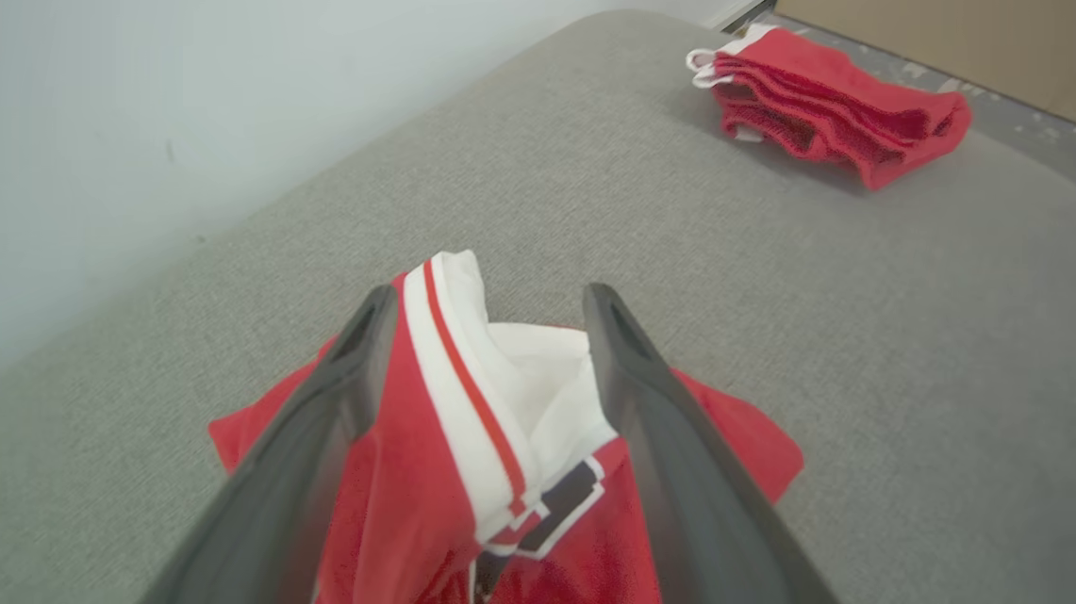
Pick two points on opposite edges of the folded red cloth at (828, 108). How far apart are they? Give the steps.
Actual size ≈ 17.5 cm
Edges: (687, 55), (947, 153)
Size in pixels = sqrt((947 - 687)^2 + (153 - 55)^2) = 278 px
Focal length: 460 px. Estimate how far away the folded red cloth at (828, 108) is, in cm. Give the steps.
Distance from the camera = focal length * actual size / size in pixels = 460 * 17.5 / 278 = 29.0 cm
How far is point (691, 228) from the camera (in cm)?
27.7
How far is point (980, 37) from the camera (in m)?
0.87
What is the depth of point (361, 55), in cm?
46.3
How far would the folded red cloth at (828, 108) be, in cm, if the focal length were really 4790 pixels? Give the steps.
Distance from the camera = focal length * actual size / size in pixels = 4790 * 17.5 / 278 = 301.5 cm
